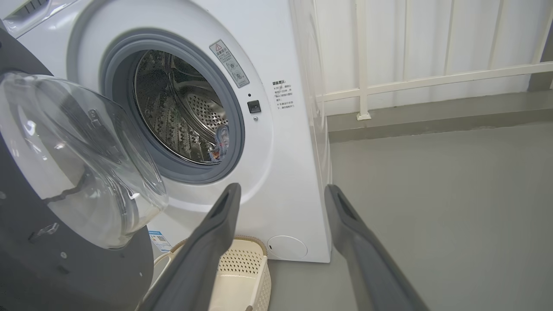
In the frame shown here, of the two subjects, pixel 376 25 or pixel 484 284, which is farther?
pixel 376 25

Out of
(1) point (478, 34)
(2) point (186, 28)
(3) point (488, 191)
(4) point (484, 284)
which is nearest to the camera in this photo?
(2) point (186, 28)

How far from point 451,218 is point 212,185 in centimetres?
65.4

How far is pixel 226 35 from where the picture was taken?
1.060 ft

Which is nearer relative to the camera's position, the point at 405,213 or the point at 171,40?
the point at 171,40

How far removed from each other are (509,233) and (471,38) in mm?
803

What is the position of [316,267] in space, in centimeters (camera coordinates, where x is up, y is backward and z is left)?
(-29.1, -54.9, -10.5)

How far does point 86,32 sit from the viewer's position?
1.203ft

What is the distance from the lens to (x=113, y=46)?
1.229 feet

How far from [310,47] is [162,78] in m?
0.470

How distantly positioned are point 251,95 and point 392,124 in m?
0.855

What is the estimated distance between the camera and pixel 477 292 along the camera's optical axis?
0.410 m

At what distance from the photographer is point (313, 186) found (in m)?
0.414

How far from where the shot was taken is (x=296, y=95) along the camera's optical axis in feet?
1.093

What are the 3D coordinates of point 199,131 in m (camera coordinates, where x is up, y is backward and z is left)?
(0.083, -0.745, 0.268)

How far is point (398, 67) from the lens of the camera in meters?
0.955

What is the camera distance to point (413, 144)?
0.943 m

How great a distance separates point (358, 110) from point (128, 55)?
1.003 metres

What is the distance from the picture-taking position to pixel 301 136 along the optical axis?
0.366 m

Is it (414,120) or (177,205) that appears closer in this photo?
(177,205)

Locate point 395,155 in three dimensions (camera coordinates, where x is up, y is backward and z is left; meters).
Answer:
(0.001, -0.904, -0.513)

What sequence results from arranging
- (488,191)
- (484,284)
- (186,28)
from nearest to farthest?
(186,28)
(484,284)
(488,191)

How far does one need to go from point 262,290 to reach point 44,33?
0.655 m
